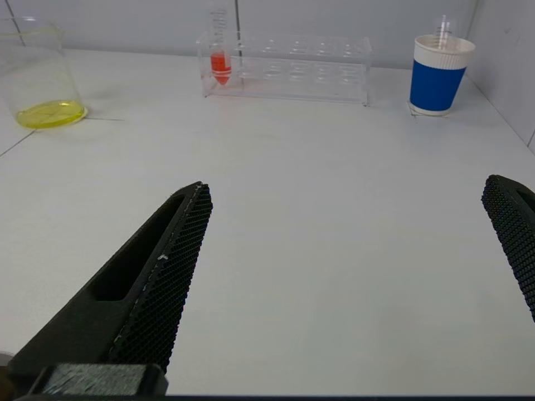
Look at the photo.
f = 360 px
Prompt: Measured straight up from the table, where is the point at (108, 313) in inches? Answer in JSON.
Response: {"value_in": 5.8}

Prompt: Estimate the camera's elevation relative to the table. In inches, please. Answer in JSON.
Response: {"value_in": 8.4}

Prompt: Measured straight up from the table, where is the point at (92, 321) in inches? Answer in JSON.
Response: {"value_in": 5.8}

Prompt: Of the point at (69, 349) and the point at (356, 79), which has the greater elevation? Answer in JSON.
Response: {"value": "point at (69, 349)"}

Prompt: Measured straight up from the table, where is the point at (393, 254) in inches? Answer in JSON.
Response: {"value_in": 0.0}

